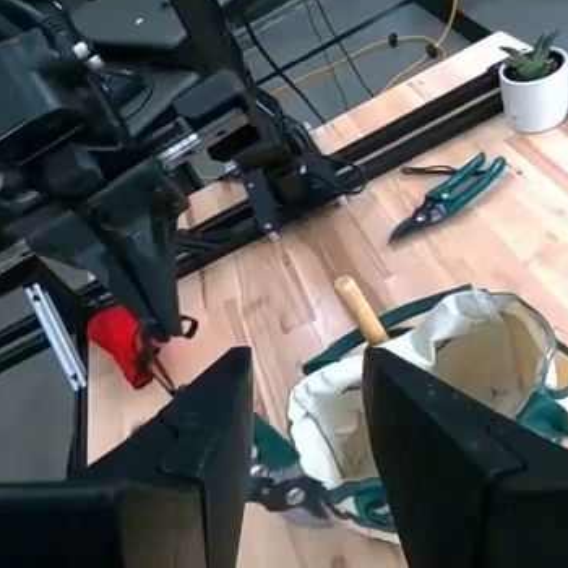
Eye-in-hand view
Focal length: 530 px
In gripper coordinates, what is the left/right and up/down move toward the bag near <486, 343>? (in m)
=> right: 0.155 and down: 0.132
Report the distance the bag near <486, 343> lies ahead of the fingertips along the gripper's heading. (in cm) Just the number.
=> 25.9
